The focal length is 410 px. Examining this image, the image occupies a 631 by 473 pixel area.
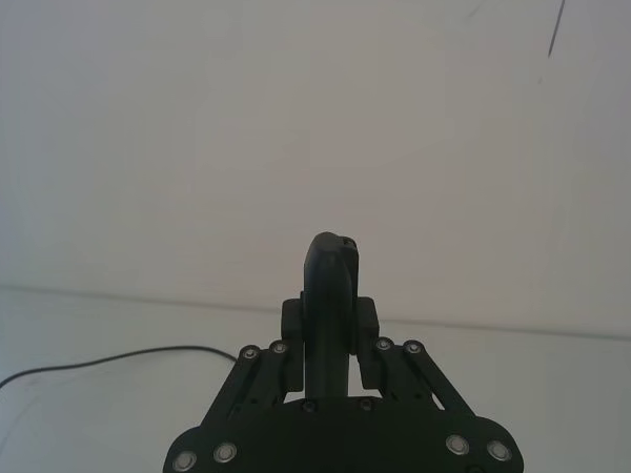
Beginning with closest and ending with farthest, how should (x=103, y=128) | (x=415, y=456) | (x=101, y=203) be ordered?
(x=415, y=456), (x=103, y=128), (x=101, y=203)

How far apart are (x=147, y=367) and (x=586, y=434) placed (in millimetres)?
468

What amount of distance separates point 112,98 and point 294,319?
50.0 cm

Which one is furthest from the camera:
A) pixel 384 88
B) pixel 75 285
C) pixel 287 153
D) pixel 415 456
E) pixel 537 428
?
pixel 75 285

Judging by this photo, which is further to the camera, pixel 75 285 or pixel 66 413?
pixel 75 285

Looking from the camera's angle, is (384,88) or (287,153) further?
(287,153)

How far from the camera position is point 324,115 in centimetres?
47.1

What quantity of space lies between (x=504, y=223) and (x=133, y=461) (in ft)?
1.499

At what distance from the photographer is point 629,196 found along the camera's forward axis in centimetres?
42.8

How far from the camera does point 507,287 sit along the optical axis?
1.657 ft

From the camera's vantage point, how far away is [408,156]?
0.467 m

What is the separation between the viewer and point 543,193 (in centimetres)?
44.8

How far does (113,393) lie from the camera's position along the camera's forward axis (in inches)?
18.42

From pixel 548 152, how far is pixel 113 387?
0.549 m

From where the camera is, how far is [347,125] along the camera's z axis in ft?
1.540

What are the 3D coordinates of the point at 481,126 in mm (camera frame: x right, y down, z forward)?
(175, -116, 435)

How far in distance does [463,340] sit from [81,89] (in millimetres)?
586

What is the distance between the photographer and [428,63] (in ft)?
1.382

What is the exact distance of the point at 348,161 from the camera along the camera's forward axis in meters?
0.488

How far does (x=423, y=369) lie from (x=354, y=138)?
0.370 metres

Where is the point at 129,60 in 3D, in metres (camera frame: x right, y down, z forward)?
(-0.228, -0.217, 0.502)

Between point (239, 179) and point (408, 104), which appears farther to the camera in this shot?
point (239, 179)

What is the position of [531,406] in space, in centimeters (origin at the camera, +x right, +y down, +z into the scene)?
(21.0, 16.5, 40.0)
